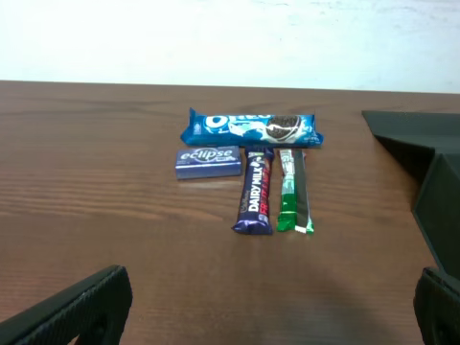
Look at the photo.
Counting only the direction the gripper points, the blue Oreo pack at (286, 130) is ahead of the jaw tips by 32.1 centimetres.
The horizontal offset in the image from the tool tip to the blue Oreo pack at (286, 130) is 2.0 centimetres right.
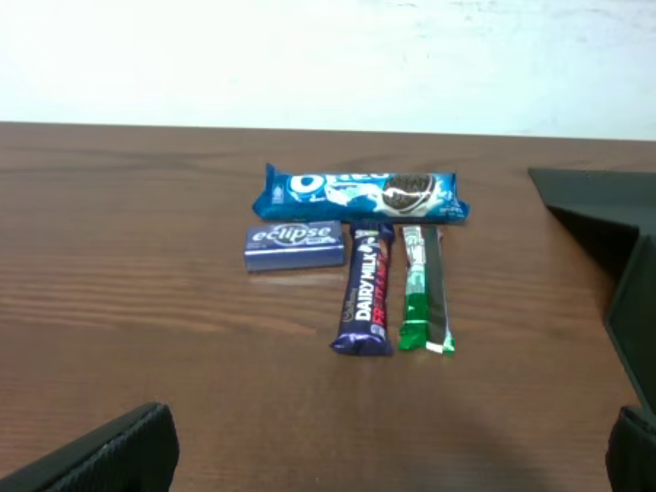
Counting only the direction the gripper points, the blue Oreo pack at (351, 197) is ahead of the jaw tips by 32.3 centimetres.
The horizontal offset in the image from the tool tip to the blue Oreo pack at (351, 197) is 3.3 centimetres left.
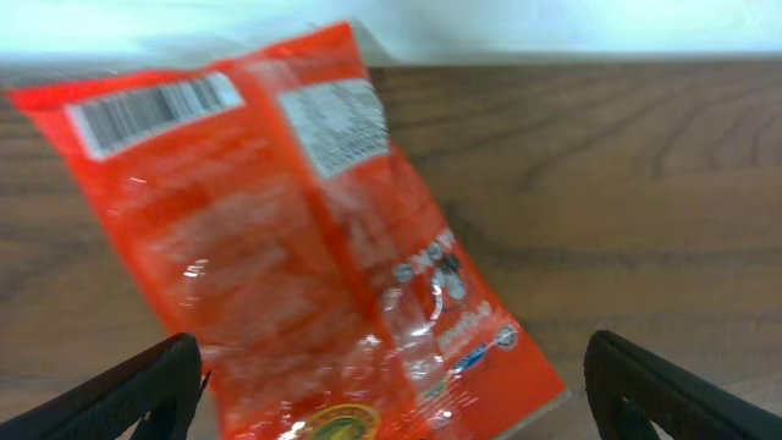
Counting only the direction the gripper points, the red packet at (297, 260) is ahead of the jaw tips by 2.9 centimetres.
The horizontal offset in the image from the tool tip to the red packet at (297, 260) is 2.7 centimetres left.
